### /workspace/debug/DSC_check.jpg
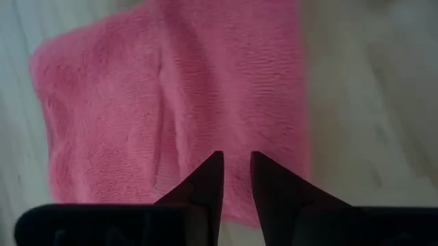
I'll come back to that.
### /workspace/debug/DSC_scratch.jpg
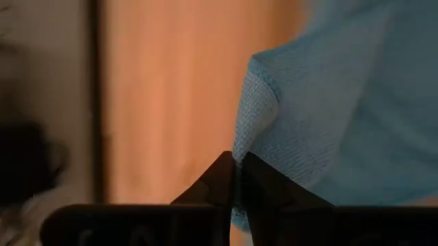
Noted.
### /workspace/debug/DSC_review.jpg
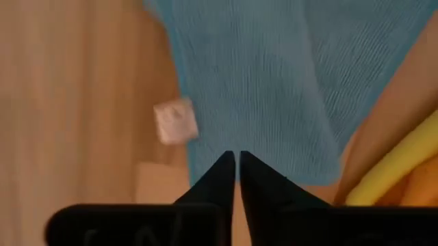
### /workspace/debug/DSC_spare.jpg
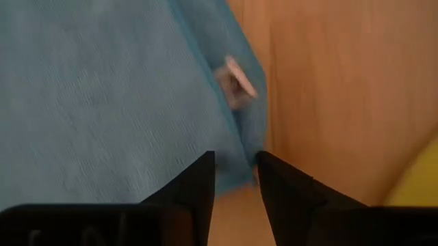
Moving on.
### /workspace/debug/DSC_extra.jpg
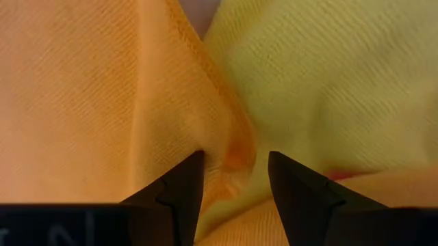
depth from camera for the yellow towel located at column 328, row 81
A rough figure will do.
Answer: 9 centimetres.
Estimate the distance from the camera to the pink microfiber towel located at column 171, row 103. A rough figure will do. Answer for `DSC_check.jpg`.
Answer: 15 centimetres.
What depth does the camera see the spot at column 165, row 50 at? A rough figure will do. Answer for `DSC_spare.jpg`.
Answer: 12 centimetres.
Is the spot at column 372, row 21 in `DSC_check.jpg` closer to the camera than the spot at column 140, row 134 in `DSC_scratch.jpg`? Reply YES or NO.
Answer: YES.
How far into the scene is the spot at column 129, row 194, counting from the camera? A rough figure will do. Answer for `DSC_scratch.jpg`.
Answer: 34 centimetres.
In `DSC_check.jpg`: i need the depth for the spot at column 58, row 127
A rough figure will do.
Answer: 19 centimetres.
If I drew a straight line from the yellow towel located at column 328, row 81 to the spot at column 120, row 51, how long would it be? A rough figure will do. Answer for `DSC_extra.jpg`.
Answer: 9 centimetres.
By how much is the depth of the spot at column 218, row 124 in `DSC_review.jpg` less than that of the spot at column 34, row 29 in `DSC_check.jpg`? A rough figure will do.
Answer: 8 centimetres.
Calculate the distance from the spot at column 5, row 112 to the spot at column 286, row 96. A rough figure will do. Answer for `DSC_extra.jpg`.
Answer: 15 centimetres.
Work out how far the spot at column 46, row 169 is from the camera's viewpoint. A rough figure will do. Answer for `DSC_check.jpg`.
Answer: 21 centimetres.
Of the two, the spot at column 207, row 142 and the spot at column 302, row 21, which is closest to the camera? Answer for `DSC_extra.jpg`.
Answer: The spot at column 302, row 21.
